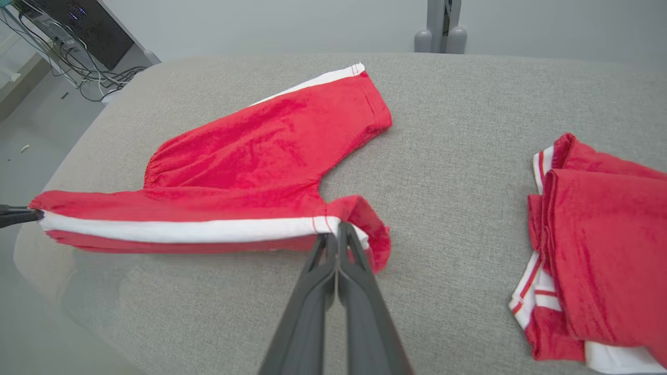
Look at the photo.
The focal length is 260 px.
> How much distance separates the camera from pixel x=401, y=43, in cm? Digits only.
60.4
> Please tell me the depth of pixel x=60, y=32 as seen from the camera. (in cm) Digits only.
114.7
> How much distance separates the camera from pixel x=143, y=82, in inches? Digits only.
20.8
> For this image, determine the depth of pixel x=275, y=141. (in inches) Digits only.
12.2
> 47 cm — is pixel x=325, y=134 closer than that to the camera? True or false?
True.
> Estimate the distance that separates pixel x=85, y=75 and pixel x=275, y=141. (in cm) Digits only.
170.7
